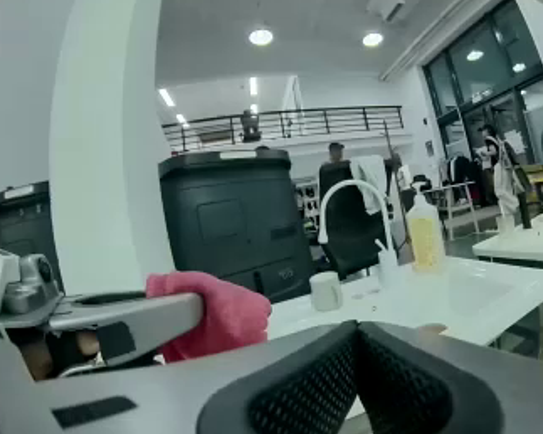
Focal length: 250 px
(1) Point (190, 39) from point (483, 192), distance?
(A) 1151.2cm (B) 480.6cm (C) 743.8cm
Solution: (C)
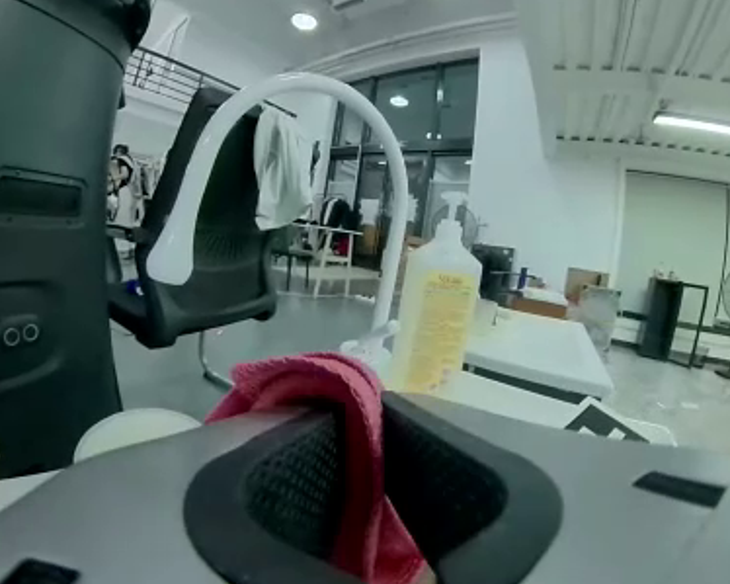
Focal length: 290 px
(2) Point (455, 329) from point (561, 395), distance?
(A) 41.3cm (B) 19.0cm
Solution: (A)
